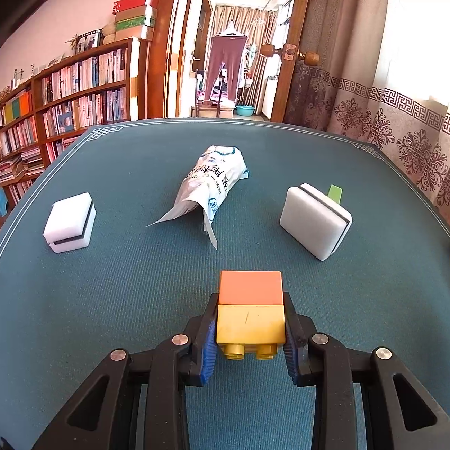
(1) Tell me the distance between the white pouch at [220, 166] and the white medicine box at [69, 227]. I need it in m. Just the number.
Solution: 0.151
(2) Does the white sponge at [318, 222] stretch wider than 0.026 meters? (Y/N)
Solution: Y
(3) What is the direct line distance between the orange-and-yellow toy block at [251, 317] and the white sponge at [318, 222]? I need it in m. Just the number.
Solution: 0.104
